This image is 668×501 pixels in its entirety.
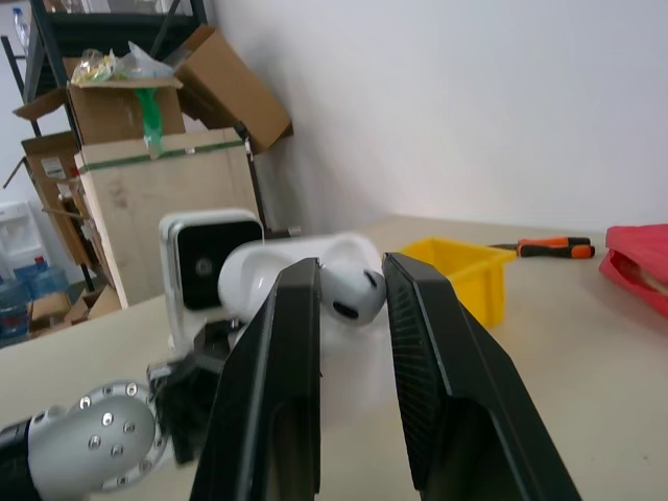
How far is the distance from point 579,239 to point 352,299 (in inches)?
21.76

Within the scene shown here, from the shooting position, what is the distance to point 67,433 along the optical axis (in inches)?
7.88

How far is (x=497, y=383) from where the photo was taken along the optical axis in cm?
6.1

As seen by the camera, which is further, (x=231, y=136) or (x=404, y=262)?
(x=231, y=136)

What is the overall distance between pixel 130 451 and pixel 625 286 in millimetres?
455

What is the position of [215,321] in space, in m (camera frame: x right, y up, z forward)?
(-0.052, -0.031, 0.192)

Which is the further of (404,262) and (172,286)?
(172,286)

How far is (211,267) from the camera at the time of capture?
0.18m

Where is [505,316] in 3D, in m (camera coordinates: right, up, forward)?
(0.193, -0.066, 0.447)

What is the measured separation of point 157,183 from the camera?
956 mm

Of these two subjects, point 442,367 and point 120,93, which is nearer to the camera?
point 442,367

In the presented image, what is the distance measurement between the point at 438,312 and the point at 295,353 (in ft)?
0.08

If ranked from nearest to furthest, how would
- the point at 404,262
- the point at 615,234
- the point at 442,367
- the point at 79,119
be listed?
the point at 442,367 < the point at 404,262 < the point at 615,234 < the point at 79,119

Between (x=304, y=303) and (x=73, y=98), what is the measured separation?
40.75 inches

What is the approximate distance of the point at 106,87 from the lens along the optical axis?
0.90 meters

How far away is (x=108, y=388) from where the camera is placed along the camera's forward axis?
0.22 meters

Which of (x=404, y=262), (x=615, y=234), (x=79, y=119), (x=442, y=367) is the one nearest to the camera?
(x=442, y=367)

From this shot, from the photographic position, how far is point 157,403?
0.696 feet

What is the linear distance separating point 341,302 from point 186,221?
10.9 centimetres

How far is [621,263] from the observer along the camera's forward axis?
0.43m

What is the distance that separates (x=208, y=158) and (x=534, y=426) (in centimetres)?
103.8

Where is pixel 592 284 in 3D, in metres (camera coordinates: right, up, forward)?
(0.312, -0.034, 0.482)

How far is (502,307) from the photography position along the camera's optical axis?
1.360ft
